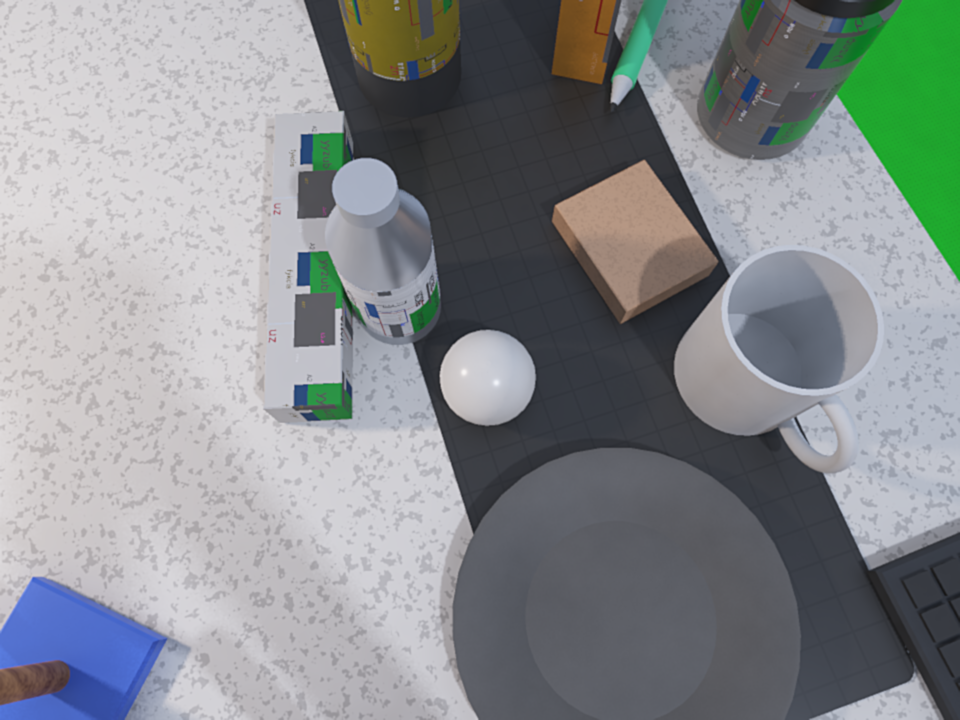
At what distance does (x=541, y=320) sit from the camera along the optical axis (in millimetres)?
477

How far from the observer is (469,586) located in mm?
411

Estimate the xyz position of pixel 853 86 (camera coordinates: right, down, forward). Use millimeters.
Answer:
(772, -565, 1507)

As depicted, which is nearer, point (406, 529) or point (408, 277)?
point (408, 277)

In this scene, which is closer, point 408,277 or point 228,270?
point 408,277

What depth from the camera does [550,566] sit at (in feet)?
1.40

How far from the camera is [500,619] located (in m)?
0.41

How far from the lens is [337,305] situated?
43.9 cm

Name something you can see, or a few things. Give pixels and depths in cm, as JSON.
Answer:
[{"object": "plate", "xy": [624, 598], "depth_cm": 42.1}, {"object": "ball", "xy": [487, 377], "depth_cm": 40.7}]

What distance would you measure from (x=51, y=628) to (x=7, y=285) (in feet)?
0.75

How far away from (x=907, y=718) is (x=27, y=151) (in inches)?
26.30

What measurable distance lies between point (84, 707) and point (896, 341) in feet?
1.74

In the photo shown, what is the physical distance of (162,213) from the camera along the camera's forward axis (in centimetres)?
50.3

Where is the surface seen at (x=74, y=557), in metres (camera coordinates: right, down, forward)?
(-0.241, 0.117, 0.434)

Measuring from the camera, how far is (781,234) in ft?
1.63

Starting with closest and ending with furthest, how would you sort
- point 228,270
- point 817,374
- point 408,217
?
point 408,217 → point 817,374 → point 228,270

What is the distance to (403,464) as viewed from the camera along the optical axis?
0.45 metres

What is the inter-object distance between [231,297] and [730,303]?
1.056 ft
